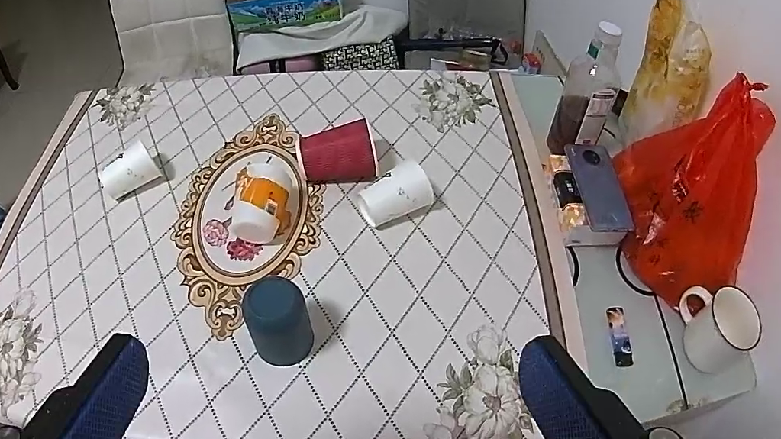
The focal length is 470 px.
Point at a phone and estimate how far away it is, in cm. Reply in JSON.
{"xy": [599, 188], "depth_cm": 58.8}
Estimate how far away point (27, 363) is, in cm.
54.2
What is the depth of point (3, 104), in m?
2.188
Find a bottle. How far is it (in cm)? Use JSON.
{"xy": [587, 91], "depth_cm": 57.4}
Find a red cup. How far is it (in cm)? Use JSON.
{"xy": [337, 150], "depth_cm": 64.2}
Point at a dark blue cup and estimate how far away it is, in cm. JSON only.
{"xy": [277, 321], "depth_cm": 46.6}
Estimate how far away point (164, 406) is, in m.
0.508
